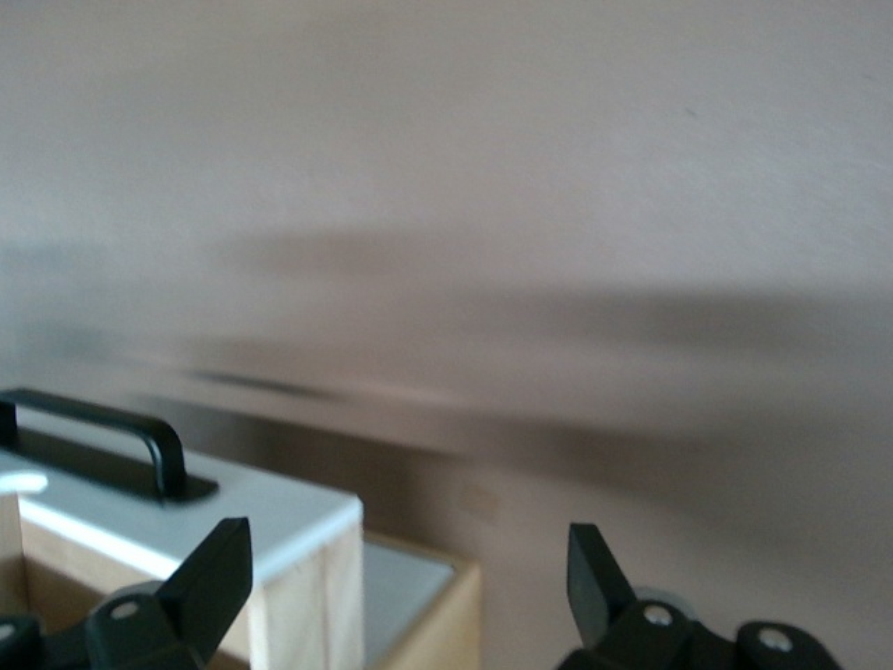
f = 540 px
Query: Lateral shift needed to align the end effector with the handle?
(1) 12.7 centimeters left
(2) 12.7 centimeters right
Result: 1
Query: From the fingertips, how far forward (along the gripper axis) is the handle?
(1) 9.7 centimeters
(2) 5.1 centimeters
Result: 1
